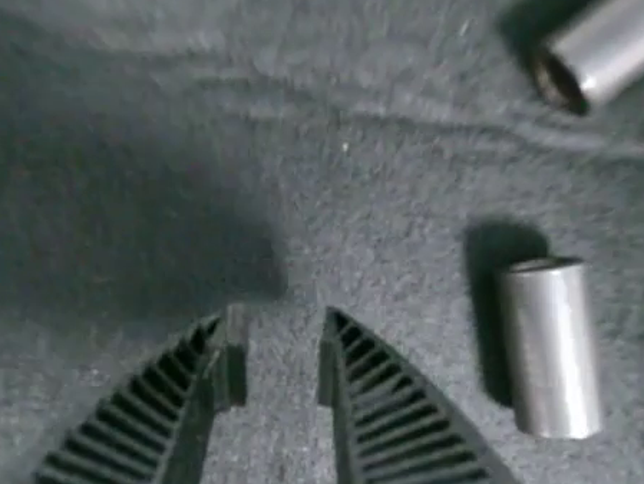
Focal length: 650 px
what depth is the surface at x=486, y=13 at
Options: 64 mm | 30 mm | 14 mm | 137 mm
137 mm
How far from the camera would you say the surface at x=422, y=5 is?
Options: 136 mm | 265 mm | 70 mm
136 mm
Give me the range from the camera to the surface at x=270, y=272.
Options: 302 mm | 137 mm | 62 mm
137 mm
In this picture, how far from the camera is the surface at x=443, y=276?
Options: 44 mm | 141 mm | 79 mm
141 mm
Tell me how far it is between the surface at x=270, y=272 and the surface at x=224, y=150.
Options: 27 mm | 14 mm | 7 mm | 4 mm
27 mm
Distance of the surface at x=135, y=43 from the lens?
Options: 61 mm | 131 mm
131 mm
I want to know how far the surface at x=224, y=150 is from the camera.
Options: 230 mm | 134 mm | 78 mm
134 mm
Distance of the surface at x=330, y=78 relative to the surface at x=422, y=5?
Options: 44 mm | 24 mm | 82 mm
24 mm
